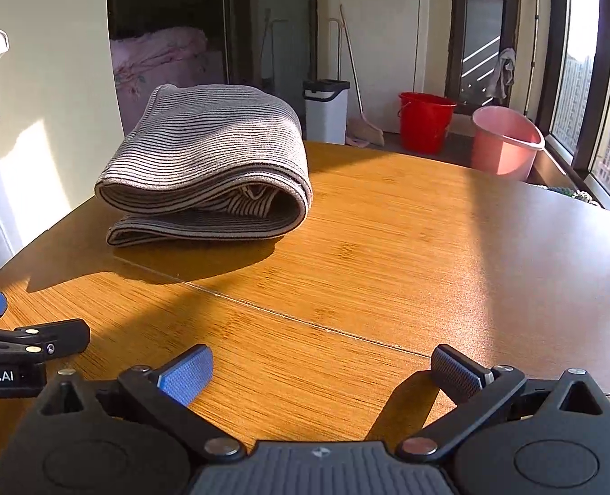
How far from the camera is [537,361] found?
0.155 m

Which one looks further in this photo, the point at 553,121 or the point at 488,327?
the point at 553,121

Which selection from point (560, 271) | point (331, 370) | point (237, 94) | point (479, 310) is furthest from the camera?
point (237, 94)

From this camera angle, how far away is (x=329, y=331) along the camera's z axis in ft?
0.608

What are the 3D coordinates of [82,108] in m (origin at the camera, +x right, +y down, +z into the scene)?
(-0.489, -0.312, 0.568)

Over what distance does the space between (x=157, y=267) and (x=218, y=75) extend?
6.981 ft

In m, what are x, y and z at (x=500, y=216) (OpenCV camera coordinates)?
(0.188, -0.033, 0.282)

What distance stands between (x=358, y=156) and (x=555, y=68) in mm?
2067

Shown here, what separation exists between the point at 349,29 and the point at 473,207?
202.9 cm

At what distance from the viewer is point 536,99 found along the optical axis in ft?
5.344

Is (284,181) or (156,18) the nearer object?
(284,181)

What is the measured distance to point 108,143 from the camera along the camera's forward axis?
0.667 m

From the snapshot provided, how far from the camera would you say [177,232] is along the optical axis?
0.805 feet

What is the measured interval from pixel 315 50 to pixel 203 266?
2187mm

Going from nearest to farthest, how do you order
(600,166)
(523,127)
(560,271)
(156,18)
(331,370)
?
(331,370) < (560,271) < (600,166) < (156,18) < (523,127)

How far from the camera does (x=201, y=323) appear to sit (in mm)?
192

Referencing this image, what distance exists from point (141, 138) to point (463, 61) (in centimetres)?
218.1

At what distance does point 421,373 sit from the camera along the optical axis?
0.517 ft

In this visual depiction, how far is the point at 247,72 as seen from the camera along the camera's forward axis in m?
1.326

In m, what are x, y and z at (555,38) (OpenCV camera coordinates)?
(1.509, -1.340, 1.310)

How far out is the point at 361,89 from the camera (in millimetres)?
1998

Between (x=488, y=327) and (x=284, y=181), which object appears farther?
(x=284, y=181)

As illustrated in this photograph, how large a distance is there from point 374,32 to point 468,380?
2.224m
